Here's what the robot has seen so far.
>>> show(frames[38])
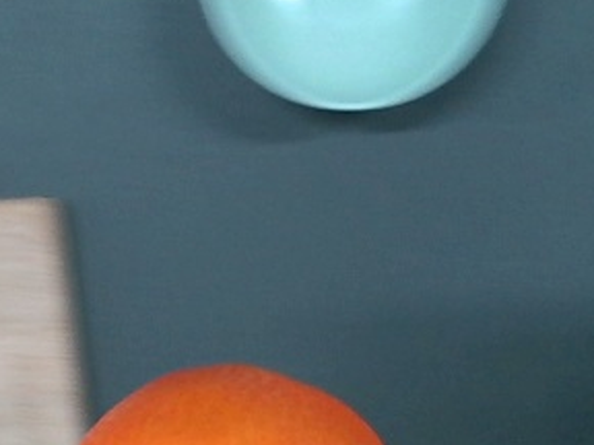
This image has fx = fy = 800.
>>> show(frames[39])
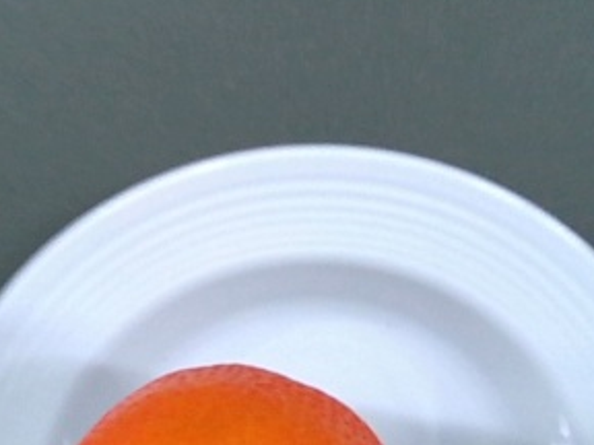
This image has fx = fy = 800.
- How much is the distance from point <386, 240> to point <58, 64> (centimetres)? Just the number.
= 11.2
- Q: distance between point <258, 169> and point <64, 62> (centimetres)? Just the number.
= 7.4
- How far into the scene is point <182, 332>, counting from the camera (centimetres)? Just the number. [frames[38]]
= 45.0
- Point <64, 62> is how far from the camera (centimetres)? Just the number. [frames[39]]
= 24.4
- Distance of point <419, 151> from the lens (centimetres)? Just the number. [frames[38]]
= 43.9
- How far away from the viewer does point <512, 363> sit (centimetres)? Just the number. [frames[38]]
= 45.9
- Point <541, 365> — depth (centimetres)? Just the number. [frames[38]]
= 46.0
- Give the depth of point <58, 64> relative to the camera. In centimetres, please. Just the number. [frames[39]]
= 24.4
